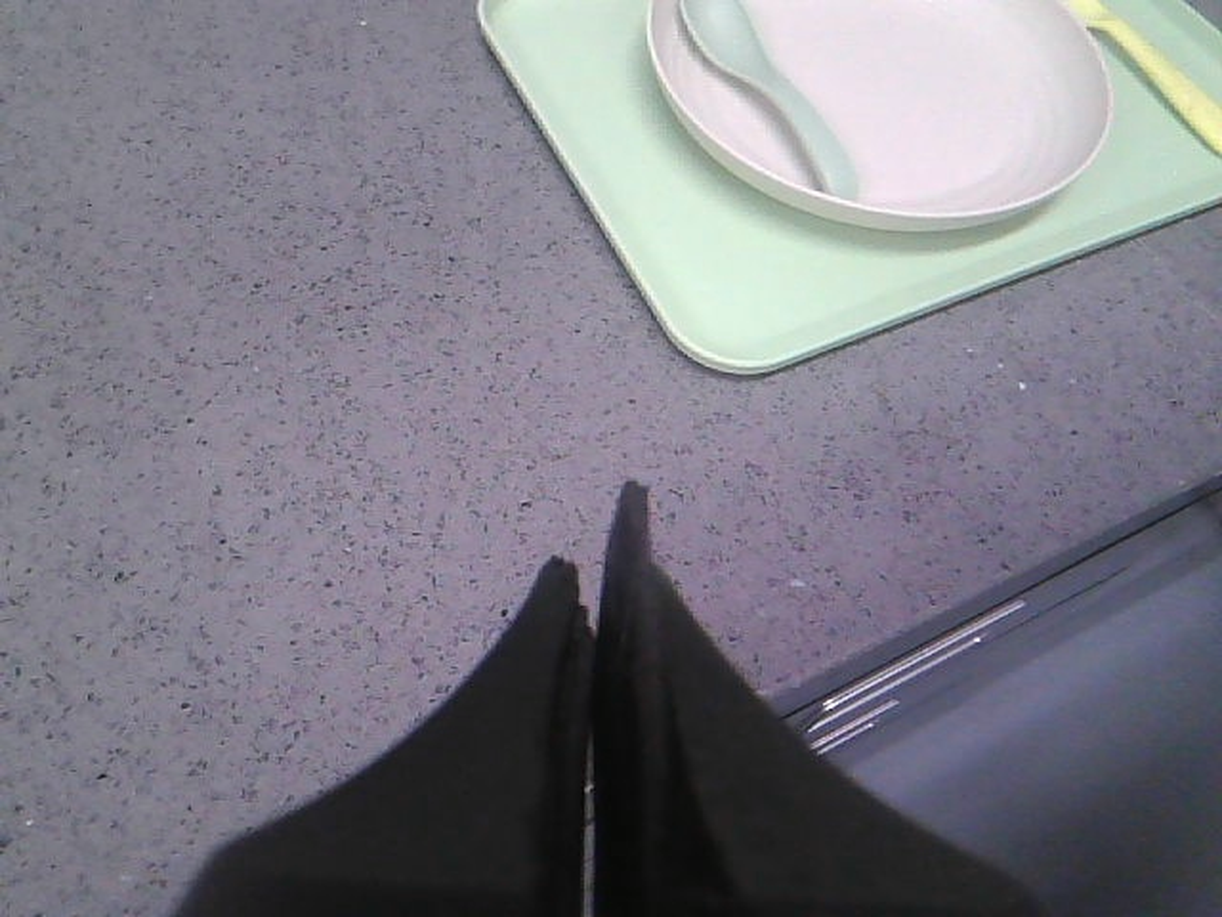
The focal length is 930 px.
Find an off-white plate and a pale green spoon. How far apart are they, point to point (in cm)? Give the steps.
Off-white plate: at (965, 106), depth ≈ 47.7 cm
Pale green spoon: at (732, 39), depth ≈ 48.3 cm
Difference across the image ≈ 12.2 cm
Depth difference = 48.3 − 47.7 = 0.6 cm
Distance = √(difference across the image² + depth difference²) = √(12.2² + 0.6²) = 12.2 cm
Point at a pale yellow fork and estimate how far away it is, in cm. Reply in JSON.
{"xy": [1194, 106], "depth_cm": 48.8}
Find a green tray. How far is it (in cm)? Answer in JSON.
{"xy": [757, 285], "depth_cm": 40.4}
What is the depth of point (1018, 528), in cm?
35.6
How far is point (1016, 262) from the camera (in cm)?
42.1
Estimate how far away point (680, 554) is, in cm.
33.8
